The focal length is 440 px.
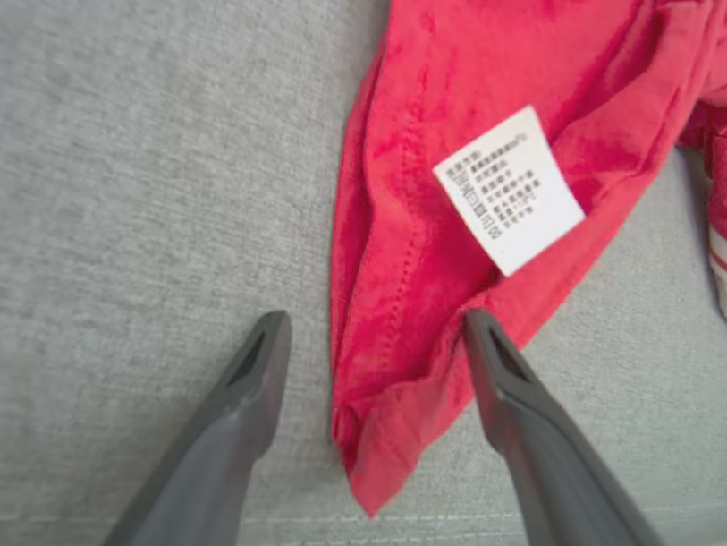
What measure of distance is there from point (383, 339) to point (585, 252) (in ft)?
0.266

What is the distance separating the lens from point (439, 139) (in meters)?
0.133

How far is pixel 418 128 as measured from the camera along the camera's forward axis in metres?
0.130

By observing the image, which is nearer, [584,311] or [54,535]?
[54,535]

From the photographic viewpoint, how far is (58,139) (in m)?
0.085

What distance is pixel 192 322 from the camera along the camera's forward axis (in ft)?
0.303

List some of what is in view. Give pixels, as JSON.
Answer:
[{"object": "white care label", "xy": [510, 189]}]

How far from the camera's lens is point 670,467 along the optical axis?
0.606ft

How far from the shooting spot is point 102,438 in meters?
0.081

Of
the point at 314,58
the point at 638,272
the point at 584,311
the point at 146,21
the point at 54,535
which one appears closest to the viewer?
the point at 54,535

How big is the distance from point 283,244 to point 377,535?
7.7cm

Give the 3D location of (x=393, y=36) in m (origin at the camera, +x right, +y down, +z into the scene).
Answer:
(0.009, -0.068, 0.127)

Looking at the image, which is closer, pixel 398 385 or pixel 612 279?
pixel 398 385

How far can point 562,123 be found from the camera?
0.537ft

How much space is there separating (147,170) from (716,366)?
276 mm

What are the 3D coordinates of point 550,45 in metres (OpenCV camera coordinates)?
(0.070, -0.085, 0.161)

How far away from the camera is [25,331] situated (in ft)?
0.255
